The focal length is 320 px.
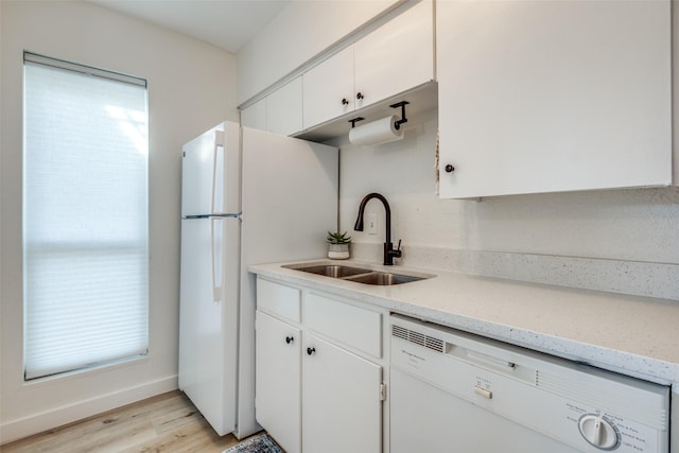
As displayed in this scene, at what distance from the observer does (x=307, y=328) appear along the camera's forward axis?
1.38 m

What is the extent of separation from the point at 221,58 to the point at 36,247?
1779 mm

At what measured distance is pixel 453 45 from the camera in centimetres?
117

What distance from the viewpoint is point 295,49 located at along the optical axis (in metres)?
1.90

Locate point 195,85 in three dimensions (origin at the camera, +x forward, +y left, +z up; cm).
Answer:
(238, 107, 105)

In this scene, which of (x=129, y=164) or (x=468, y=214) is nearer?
(x=468, y=214)

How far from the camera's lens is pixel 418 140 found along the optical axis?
167 centimetres

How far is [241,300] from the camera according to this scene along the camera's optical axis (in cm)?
171

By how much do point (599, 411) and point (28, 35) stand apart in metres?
2.88

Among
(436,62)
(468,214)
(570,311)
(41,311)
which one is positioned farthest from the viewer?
(41,311)

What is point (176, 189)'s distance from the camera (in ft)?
7.45

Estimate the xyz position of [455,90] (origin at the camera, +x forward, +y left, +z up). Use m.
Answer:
(1.16, -0.42, 0.49)

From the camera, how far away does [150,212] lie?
7.09 ft

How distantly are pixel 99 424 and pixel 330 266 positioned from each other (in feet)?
5.33

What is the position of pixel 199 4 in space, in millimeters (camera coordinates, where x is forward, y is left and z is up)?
(2002, 872, 1386)

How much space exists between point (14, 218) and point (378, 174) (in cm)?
201

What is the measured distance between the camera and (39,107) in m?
1.81

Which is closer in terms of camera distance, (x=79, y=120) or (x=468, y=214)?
(x=468, y=214)

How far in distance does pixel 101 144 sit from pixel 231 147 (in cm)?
99

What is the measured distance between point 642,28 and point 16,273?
2783mm

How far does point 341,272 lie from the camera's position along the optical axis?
6.18ft

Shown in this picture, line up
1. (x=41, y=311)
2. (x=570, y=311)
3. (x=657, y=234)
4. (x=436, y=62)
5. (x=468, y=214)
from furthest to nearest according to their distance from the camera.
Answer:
(x=41, y=311), (x=468, y=214), (x=436, y=62), (x=657, y=234), (x=570, y=311)
